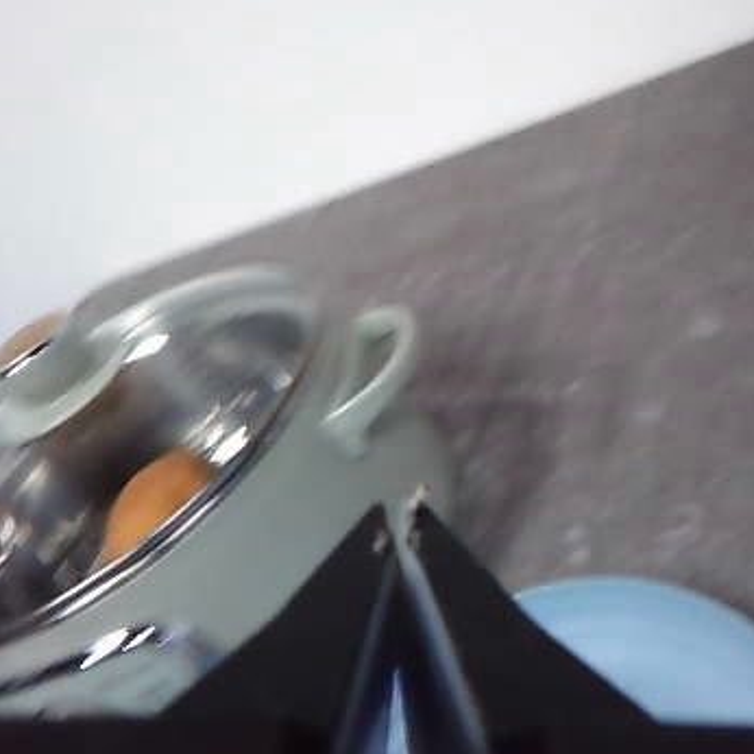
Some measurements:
1. Compute the left/right, up/down and forward/back components of the move to the plate located at column 665, row 657, in the hand frame. A rough figure will do.
It's 10 cm to the right, 17 cm down and 18 cm forward.
2. Tell me the gap between the fingertips and the steamer located at column 262, row 517. A rough figure will do.
25 cm, roughly.
